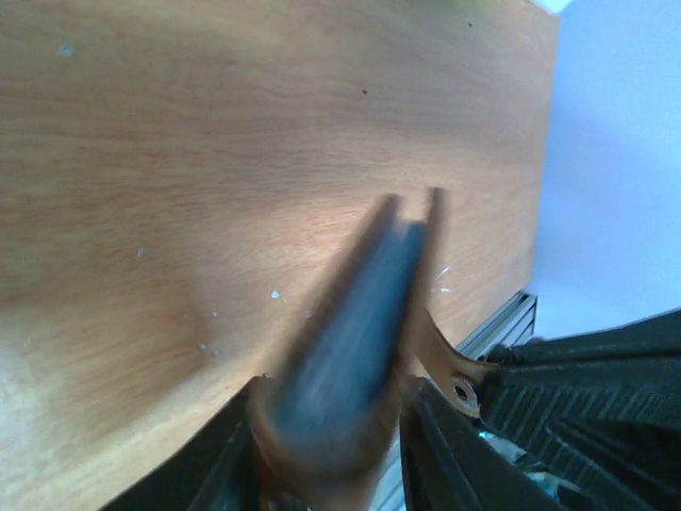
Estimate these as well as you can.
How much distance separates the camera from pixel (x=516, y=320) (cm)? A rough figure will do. 61 centimetres
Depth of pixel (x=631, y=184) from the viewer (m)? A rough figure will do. 0.60 metres
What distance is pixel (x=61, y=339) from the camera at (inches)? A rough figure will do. 5 inches
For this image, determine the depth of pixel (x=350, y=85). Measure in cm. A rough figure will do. 22 centimetres
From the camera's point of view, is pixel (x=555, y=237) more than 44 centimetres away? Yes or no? Yes
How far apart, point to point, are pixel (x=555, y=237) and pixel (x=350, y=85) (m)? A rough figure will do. 0.57 metres
